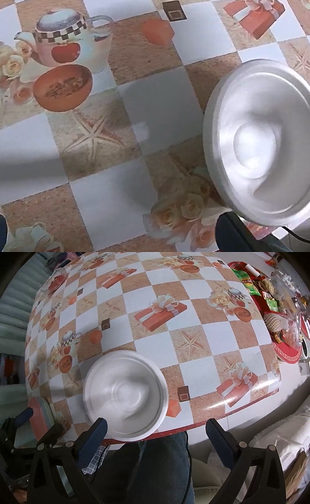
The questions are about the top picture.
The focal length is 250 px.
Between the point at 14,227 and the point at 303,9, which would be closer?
the point at 14,227

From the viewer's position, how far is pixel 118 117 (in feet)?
0.71

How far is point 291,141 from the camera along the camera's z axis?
225mm

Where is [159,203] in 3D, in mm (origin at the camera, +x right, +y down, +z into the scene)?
(5, 67, 211)

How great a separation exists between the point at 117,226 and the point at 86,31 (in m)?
0.18

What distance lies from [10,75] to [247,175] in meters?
0.24

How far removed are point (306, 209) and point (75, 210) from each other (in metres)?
0.20

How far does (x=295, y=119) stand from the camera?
0.22 metres

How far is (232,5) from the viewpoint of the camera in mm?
262

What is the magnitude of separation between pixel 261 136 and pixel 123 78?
0.471 feet

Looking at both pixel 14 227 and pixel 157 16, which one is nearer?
pixel 14 227

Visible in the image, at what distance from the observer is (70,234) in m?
0.19

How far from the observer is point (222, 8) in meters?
0.26

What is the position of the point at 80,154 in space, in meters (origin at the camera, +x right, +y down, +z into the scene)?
(-0.063, 0.024, 0.205)

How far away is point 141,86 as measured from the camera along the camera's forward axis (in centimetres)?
22.5

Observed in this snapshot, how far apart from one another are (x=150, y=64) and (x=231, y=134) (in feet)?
0.32

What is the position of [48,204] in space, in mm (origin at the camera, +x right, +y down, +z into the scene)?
(-90, 67, 193)

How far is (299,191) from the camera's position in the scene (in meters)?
0.20

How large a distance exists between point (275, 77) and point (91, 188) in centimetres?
19.1

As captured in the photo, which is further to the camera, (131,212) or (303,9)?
(303,9)

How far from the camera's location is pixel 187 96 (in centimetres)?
23.1
